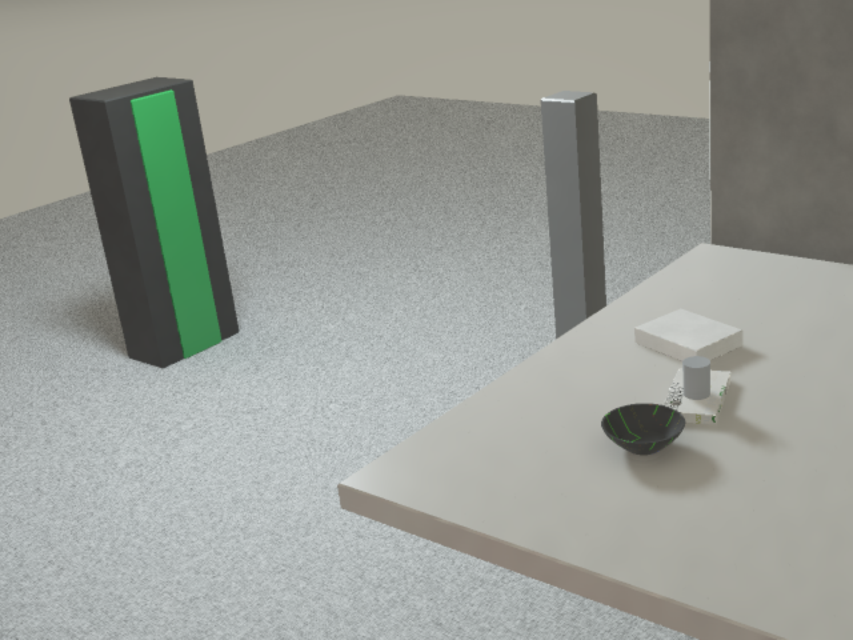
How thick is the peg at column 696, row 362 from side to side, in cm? ~3 centimetres.
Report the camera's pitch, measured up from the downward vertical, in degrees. ~68 deg.
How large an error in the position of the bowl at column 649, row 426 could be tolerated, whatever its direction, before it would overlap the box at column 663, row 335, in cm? ~15 centimetres.
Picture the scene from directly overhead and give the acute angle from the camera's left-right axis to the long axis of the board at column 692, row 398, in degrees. ~67 deg.
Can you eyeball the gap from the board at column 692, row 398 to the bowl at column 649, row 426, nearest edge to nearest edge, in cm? ~2 centimetres.
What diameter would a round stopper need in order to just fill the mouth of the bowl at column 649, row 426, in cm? ~8 centimetres.
